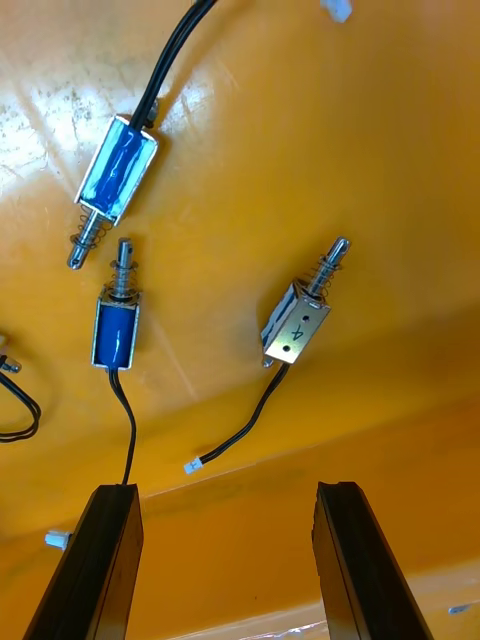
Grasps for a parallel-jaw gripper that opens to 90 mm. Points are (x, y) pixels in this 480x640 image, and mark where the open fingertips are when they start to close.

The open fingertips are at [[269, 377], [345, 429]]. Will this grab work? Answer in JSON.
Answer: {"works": false, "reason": "misses"}

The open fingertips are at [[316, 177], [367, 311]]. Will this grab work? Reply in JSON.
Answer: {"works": true}

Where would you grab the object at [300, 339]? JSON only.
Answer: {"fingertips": [[265, 275], [343, 315]]}

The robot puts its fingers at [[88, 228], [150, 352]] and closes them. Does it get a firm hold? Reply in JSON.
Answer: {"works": false, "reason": "slips"}

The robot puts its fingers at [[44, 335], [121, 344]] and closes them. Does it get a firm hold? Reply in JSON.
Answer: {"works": false, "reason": "finger_hits_object"}

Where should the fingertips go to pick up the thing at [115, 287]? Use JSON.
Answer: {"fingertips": [[89, 377], [161, 384]]}

